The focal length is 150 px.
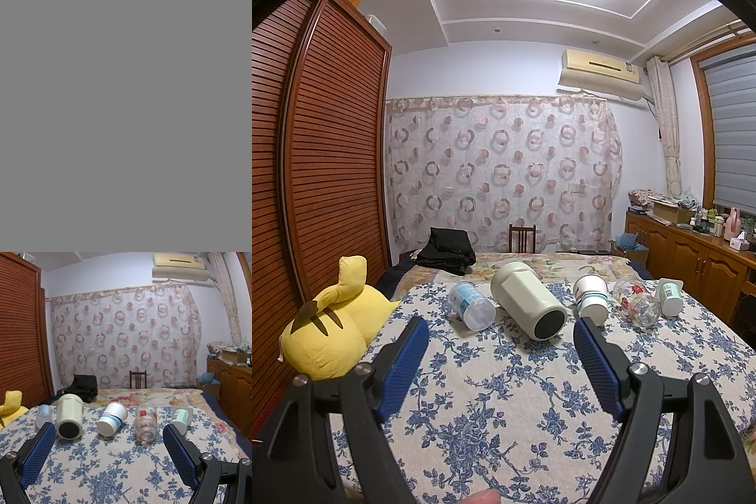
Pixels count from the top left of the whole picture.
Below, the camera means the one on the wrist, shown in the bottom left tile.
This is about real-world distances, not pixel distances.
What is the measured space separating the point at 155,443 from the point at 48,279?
9.499 feet

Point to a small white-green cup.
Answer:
(180, 417)

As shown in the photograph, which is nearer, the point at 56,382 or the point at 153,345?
the point at 153,345

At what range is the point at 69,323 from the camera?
213.2 cm

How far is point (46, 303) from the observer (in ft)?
6.786

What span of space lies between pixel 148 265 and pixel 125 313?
36.10 inches

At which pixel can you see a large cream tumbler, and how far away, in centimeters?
(68, 416), 34.7 centimeters

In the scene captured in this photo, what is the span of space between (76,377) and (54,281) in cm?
188.8

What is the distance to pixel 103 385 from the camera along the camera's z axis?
230.9cm

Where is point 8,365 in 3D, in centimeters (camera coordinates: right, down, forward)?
(-84.9, -9.9, 86.8)

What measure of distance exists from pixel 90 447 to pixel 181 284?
2.384 meters

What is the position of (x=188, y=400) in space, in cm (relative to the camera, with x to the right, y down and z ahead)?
(53.2, 18.4, 120.4)

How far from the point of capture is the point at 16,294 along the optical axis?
0.863 metres

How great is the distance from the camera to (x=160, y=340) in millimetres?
2100

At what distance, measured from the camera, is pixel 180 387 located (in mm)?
2115

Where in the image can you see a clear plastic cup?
[43, 415]

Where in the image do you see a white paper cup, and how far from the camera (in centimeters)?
(112, 418), 37.5 centimeters

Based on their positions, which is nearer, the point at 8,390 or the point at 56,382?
the point at 8,390

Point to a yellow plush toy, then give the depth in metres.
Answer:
(1, 414), 0.588 metres

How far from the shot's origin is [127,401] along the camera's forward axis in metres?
1.301

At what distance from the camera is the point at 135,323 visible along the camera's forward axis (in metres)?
2.080

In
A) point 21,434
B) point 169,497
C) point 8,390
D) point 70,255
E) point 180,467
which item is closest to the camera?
point 180,467
